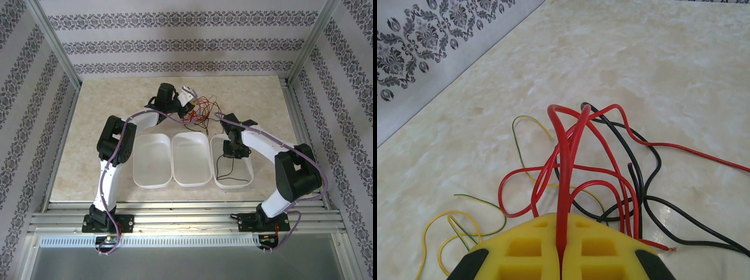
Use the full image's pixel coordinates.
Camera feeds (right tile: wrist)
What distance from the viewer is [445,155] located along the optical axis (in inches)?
10.11

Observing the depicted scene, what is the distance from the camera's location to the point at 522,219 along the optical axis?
0.200m

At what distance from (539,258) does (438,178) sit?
21.6cm

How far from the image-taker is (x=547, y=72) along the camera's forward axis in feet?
1.080

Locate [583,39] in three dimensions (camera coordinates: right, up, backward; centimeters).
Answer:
(3.9, 16.6, -37.2)

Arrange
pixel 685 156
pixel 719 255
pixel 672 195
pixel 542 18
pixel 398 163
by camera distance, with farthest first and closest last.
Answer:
pixel 542 18
pixel 398 163
pixel 685 156
pixel 672 195
pixel 719 255

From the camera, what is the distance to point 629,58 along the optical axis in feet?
1.069

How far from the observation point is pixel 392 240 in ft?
0.667

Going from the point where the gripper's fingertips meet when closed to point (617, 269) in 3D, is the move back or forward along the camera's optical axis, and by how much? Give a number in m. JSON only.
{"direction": "back", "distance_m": 0.034}

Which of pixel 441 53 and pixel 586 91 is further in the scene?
pixel 441 53

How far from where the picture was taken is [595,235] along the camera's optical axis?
73 mm

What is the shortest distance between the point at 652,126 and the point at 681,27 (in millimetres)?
221

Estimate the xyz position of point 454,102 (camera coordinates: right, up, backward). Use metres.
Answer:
(-0.144, 0.054, -0.314)

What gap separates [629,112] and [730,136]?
0.101 metres

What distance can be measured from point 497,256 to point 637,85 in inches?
10.74

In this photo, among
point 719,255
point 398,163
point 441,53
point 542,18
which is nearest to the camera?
point 719,255

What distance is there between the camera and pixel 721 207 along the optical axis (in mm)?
184

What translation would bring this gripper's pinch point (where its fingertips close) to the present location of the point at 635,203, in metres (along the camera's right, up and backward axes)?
(0.056, -0.012, -0.076)

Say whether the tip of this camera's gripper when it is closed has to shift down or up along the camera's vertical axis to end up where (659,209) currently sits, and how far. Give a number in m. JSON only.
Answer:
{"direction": "down", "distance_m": 0.022}

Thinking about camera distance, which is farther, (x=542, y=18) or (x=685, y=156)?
(x=542, y=18)

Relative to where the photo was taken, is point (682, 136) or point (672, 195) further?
point (682, 136)

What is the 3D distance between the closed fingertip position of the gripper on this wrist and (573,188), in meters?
0.119

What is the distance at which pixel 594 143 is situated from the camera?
0.241 meters

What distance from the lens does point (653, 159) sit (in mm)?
220

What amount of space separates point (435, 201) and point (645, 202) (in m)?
0.196

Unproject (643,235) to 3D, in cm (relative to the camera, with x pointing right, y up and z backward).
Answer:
(6.6, -7.3, -17.9)

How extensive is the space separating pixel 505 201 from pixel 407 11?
25.4cm
